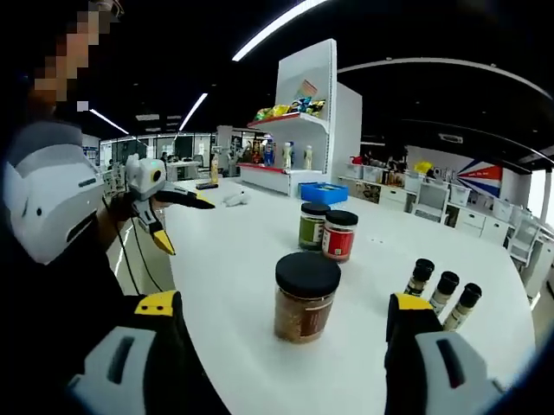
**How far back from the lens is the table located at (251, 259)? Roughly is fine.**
Roughly 45 centimetres from the viewpoint.

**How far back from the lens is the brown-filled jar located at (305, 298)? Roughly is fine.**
Roughly 19 centimetres from the viewpoint.

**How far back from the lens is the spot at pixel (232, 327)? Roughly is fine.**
Roughly 24 centimetres from the viewpoint.

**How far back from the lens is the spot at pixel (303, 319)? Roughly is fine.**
Roughly 20 centimetres from the viewpoint.

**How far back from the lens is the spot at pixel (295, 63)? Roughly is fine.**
Roughly 133 centimetres from the viewpoint.

